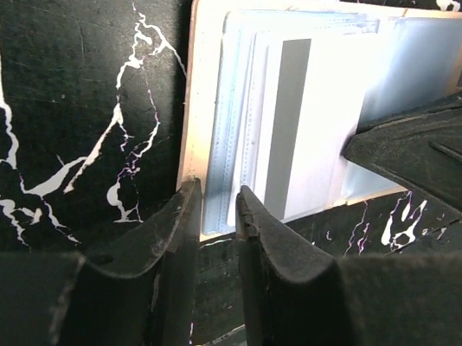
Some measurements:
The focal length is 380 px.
remaining fingertip advance to the white card at (312,125)?
Answer: Approx. 3.1 cm.
Is the white card at (312,125) left or right of the gripper, and by how much?
Answer: Right 4.3 cm.
